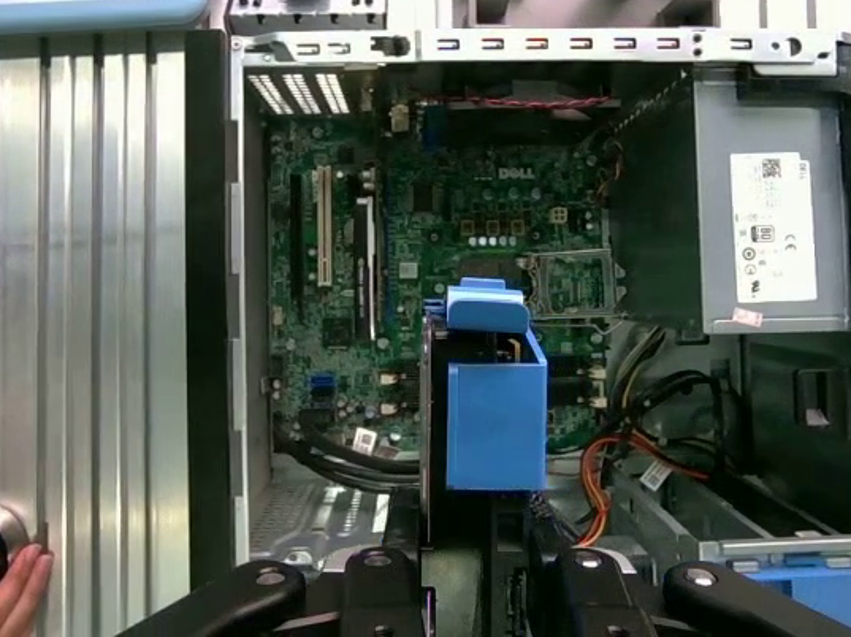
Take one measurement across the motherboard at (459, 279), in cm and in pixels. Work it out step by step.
Real span ≈ 24.7 cm
Endpoints: (269, 283), (613, 277)
Span in pixels = √((613 − 269)² + (283 − 277)²) = 344 px
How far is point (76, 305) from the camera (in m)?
0.465
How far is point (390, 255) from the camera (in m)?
0.458
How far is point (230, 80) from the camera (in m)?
0.308
